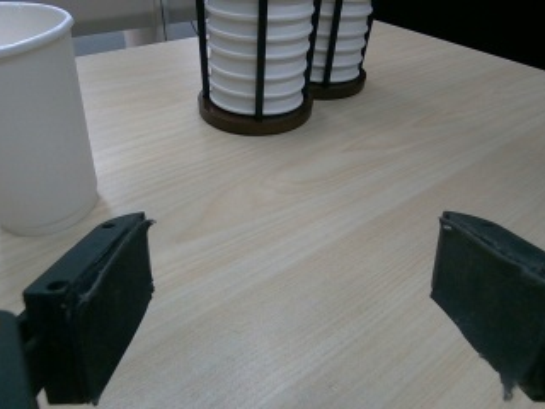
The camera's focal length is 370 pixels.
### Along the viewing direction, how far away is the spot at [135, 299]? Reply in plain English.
From the viewpoint of this photo, the spot at [135, 299] is 8.8 cm away.

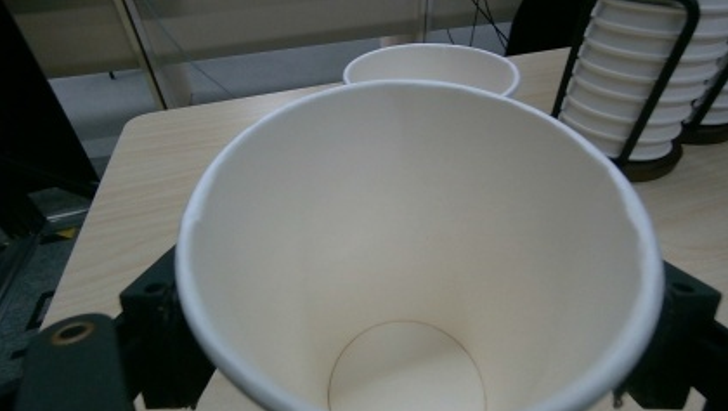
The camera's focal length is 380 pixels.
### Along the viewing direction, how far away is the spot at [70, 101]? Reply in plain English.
From the viewpoint of this photo, the spot at [70, 101] is 231.7 cm away.

